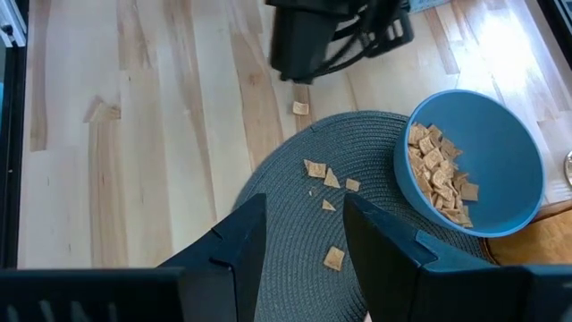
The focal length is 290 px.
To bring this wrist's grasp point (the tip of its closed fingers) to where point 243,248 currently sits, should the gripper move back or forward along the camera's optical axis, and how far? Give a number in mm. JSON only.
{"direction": "back", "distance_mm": 43}

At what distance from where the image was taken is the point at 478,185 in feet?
1.092

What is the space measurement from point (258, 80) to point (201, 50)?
0.263 feet

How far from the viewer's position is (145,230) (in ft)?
0.962

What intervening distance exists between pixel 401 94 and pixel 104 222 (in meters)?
0.378

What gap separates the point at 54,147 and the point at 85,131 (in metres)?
0.033

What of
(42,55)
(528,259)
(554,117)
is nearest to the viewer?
(528,259)

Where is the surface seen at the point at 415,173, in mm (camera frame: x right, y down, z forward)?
(132, 13, 294)

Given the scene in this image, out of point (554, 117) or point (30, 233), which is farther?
point (554, 117)

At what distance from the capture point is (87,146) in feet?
1.010

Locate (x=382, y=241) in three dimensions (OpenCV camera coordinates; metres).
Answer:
(0.026, 0.022, 0.078)

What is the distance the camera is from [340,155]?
0.342 meters

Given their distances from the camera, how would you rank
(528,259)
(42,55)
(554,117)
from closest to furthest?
(528,259) < (42,55) < (554,117)

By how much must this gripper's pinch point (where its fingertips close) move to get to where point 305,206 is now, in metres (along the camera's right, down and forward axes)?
(0.011, 0.031, 0.209)

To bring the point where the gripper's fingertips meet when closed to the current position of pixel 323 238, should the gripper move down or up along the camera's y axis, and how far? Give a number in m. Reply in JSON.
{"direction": "down", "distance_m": 0.065}

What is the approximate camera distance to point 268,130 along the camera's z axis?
0.341m

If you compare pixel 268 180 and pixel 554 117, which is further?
pixel 554 117

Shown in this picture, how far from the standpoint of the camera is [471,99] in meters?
0.310

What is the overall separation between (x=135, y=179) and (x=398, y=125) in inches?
12.26

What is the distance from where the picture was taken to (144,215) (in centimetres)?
29.7

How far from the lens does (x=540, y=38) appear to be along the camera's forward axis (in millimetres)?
440

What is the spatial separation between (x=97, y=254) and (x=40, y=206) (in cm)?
7.6

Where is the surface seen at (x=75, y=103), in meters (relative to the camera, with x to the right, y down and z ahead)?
(-0.233, -0.063, 0.319)

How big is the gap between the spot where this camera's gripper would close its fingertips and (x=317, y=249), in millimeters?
215

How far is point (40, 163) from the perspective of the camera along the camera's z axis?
297 mm

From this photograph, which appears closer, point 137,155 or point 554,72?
point 137,155

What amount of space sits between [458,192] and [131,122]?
0.373 m
